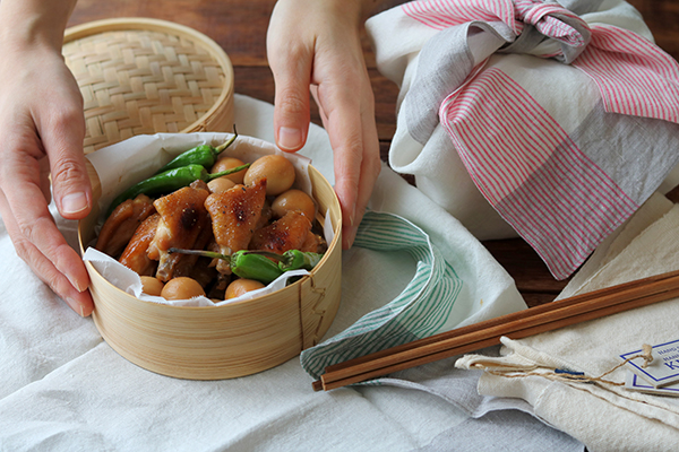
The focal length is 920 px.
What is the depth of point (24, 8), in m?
0.68
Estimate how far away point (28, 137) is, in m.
0.61
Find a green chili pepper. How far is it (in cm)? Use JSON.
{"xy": [171, 182], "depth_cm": 64.8}
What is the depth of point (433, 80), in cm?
64.4
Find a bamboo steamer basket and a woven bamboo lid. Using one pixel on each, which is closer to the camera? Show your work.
Bamboo steamer basket: at (225, 322), depth ≈ 56.4 cm
Woven bamboo lid: at (147, 79), depth ≈ 73.8 cm
Compare the depths: 56.4 < 73.8
Closer to the camera: bamboo steamer basket
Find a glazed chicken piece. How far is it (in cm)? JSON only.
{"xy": [235, 217], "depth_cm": 60.2}
